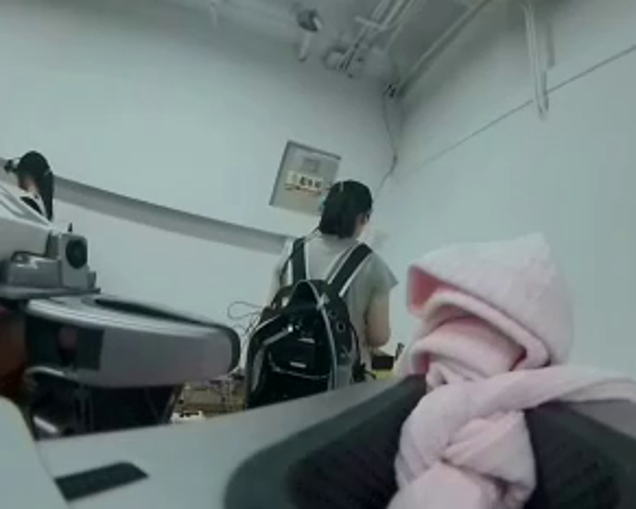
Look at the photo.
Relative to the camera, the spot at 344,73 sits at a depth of 2.8 meters.
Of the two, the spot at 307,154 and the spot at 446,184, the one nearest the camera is the spot at 446,184.
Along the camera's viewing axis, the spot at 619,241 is 0.7 meters out.
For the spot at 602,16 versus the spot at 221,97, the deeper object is the spot at 221,97.
